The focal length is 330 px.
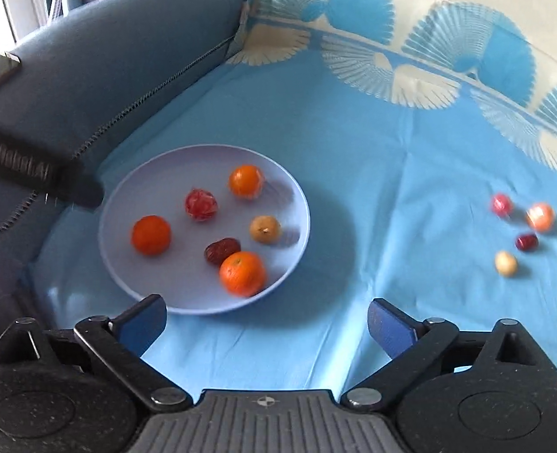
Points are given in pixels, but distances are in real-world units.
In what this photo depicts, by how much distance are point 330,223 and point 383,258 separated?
0.214 feet

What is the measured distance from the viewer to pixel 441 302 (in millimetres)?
282

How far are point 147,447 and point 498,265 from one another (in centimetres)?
36.5

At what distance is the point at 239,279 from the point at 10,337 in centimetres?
19.9

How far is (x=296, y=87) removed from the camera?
1.617 feet

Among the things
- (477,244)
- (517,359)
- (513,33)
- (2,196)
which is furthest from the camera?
(513,33)

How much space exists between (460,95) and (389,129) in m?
0.216

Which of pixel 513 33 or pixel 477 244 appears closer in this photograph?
pixel 477 244

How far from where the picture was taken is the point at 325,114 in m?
0.454

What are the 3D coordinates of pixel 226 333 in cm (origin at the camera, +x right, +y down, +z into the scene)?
(-4.3, 8.8, 26.1)

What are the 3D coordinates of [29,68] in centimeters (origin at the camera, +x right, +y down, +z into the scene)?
(-26.4, -16.9, 24.8)

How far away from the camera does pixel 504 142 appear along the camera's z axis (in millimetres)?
444

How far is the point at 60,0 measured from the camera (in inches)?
19.66

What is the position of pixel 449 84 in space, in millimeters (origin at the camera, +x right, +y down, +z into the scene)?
(323, -264, 522)

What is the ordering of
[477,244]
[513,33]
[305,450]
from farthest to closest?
[513,33]
[477,244]
[305,450]

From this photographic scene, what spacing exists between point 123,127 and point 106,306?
0.783ft

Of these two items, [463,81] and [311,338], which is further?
[463,81]

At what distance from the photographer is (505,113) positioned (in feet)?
1.616

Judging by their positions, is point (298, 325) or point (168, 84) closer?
point (298, 325)

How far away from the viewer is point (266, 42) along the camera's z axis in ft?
1.899

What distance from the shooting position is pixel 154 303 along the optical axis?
0.369 ft

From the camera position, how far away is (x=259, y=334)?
0.861 feet
